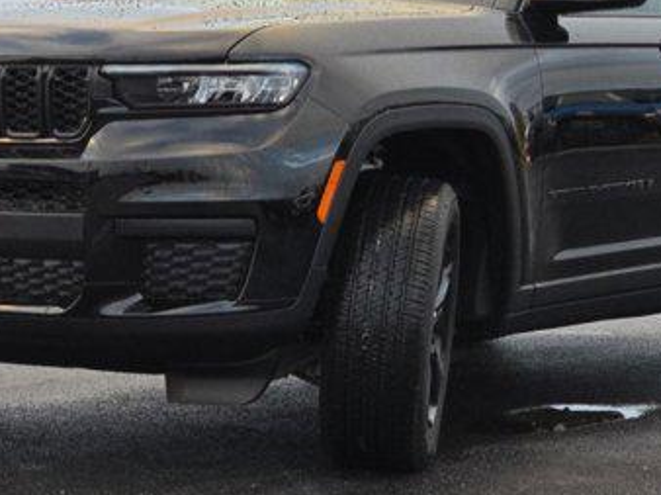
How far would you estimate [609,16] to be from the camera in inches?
267

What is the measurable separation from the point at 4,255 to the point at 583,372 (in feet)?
11.3

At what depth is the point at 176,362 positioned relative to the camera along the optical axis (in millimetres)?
5540

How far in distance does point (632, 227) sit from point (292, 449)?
131 centimetres

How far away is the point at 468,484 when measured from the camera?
5966mm

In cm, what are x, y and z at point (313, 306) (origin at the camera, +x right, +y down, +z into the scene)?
(-4, 15, 557)

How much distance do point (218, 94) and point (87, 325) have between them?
66 centimetres

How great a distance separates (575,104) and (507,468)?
1111 millimetres

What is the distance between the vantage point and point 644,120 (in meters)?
6.81

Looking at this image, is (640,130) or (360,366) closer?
(360,366)

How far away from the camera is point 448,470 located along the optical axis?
6157 mm

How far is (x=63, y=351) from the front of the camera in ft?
18.1

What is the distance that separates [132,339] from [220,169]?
48 cm

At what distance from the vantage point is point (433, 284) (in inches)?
226

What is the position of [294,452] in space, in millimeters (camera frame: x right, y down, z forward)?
(-107, 605, 6421)

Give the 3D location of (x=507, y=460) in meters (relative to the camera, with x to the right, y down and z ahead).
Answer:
(0.52, 0.62, 6.36)

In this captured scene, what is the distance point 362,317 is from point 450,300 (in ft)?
1.55

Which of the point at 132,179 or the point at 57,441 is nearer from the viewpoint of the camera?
the point at 132,179

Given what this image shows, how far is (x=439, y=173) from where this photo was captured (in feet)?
20.4

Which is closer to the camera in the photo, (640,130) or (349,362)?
(349,362)

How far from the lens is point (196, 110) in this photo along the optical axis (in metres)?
5.40
